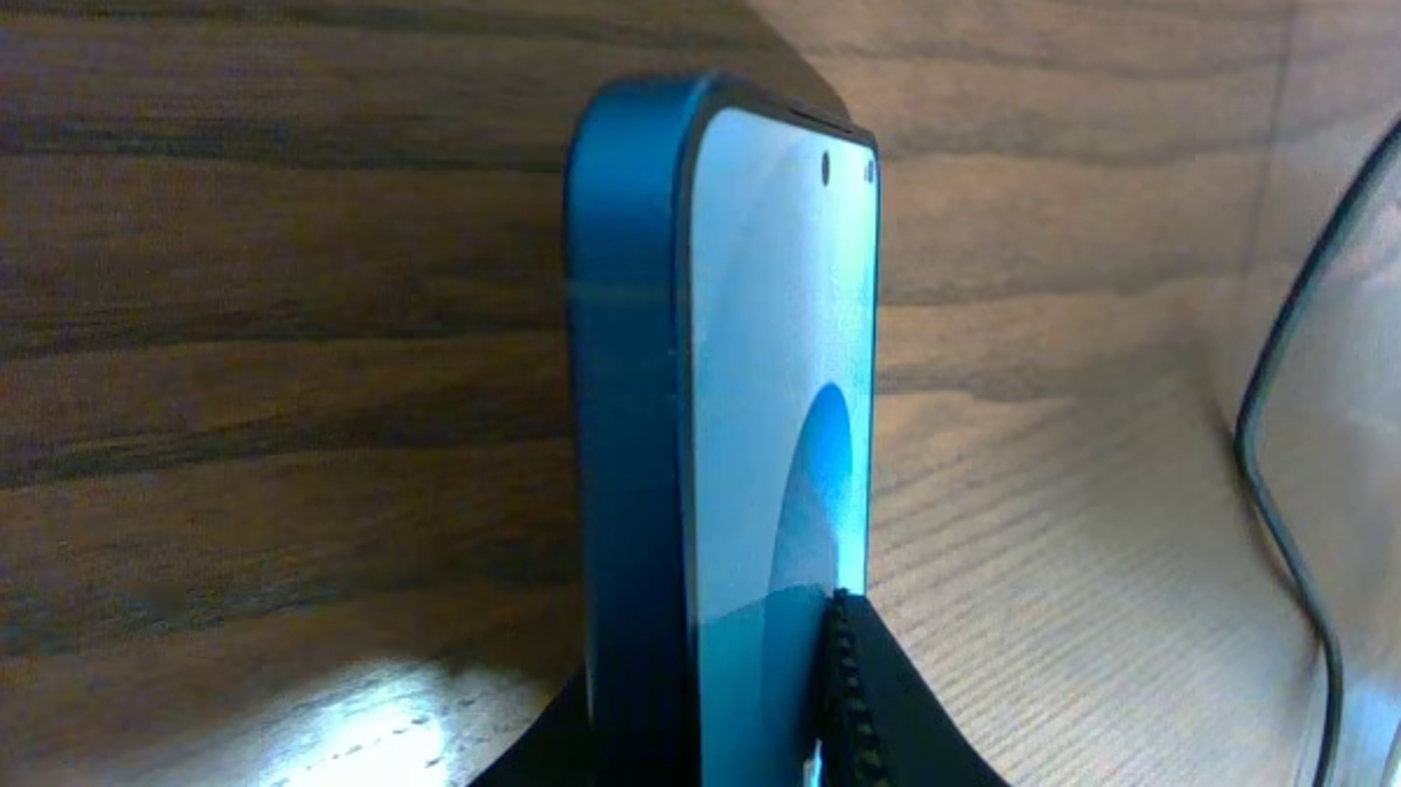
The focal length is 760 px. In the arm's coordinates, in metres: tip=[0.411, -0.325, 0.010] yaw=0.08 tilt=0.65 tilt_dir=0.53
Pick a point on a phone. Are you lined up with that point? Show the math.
Phone: at (725, 180)
Where the gripper would land, going straight down: (694, 592)
Gap right in the image ≈ -0.018 m (measured parallel to the ground, though from here the point appears right of the landing spot)
Gap up in the image ≈ 0.055 m
Image right, in the arm's axes = (cos(yaw), sin(yaw)) = (cos(0.08), sin(0.08)) = (0.997, 0.080)
Image up, in the arm's axes = (-sin(yaw), cos(yaw)) = (-0.080, 0.997)
Move = gap right · image right + gap up · image up = -0.018 · (0.997, 0.080) + 0.055 · (-0.080, 0.997) = (-0.022, 0.053) m
New position = tip + move = (0.411, -0.325) + (-0.022, 0.053) = (0.389, -0.272) m
Distance to move = √((-0.022)² + 0.053²) = 0.057 m
Lined up (within 0.02 m)? 0.057 ≥ 0.02, so no
